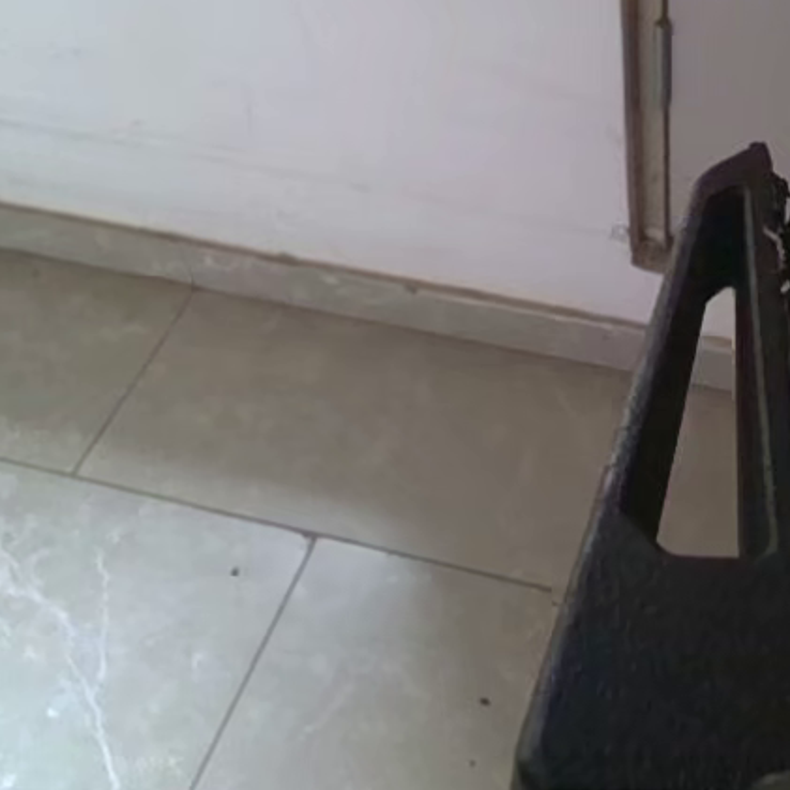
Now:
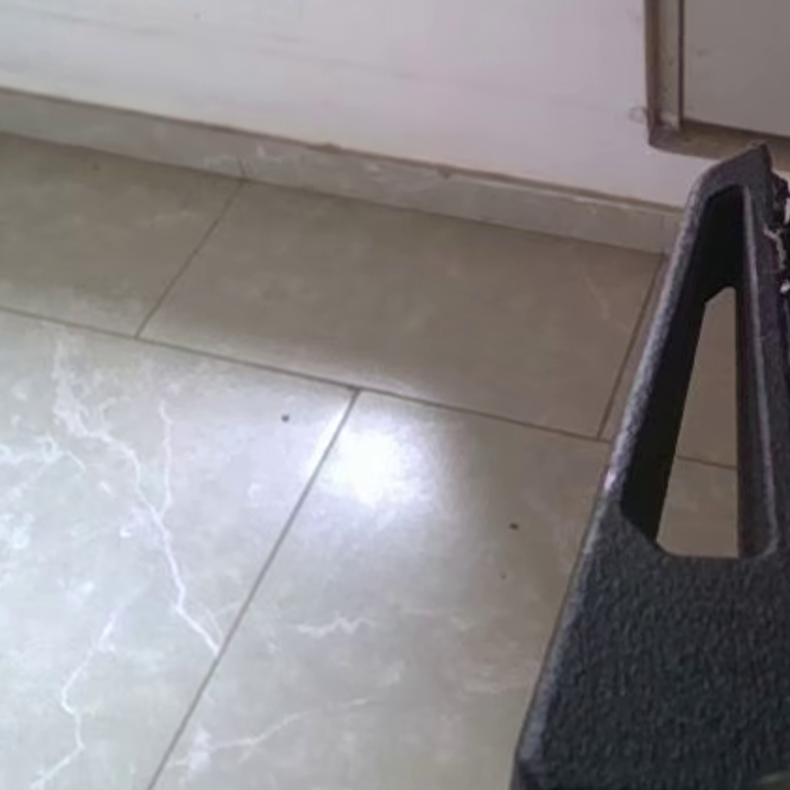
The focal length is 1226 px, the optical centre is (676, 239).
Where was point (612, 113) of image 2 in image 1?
[592, 231]
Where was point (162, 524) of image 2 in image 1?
[95, 701]
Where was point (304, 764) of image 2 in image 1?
out of view
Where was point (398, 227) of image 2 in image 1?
[361, 344]
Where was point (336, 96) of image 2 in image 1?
[291, 207]
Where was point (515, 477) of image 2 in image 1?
[486, 641]
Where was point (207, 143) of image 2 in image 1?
[153, 251]
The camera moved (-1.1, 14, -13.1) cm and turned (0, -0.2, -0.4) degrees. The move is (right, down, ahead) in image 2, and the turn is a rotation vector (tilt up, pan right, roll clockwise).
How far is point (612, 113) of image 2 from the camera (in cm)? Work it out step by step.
Match in image 1: (592, 231)
Lens distortion: small
Without the rotation = (592, 231) rotated by (0, 0.2, 0.4) degrees = (596, 230)
Shift in y = 230 - 113 = 117 px
Pixels from centre = 230 - 239 = -9 px
Depth = (focal length * move down - pixels from centre * move ahead) / shift = (1226 * 14 - (-9) * (-13.1)) / 117 = (17164 - 117.9) / 117 = 17046.1 / 117 = 145.7 cm
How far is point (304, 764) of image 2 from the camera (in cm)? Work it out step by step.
Match in image 1: out of view, so can't triangulate
Estimated depth ~ 114.6 cm
